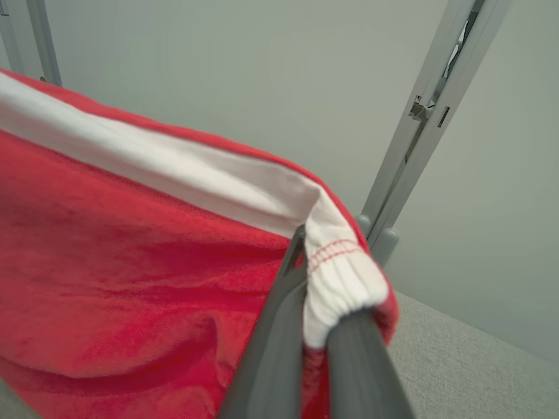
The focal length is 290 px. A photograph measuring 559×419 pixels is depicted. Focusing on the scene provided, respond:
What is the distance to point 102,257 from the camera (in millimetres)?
163

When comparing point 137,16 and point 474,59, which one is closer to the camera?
point 474,59

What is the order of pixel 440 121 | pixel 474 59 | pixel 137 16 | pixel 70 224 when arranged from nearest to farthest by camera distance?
pixel 70 224 < pixel 474 59 < pixel 440 121 < pixel 137 16

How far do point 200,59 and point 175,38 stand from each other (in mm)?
67

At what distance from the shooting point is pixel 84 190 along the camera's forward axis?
158mm

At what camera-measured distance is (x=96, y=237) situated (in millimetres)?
161

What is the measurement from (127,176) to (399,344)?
0.26 meters

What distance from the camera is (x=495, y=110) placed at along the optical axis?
0.41m

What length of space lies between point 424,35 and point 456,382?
46.0 centimetres

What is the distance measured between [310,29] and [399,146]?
0.839ft

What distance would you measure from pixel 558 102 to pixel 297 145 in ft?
1.41

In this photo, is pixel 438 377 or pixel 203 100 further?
pixel 203 100

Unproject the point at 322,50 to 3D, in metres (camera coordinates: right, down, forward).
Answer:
(0.075, -0.276, 0.492)

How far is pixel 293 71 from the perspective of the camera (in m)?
0.53

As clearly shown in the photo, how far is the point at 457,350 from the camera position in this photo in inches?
10.58

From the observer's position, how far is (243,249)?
13.9 cm

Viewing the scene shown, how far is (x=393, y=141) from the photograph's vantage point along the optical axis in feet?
1.67

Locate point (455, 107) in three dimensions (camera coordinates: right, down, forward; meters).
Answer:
(0.283, -0.165, 0.437)

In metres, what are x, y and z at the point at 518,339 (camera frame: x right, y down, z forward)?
(0.510, 0.279, 0.562)

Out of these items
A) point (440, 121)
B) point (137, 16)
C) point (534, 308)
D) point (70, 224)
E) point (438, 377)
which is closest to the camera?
point (70, 224)

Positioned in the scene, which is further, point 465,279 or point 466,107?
point 465,279

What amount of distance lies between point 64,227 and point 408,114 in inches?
19.42

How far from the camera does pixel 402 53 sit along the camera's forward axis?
17.35 inches
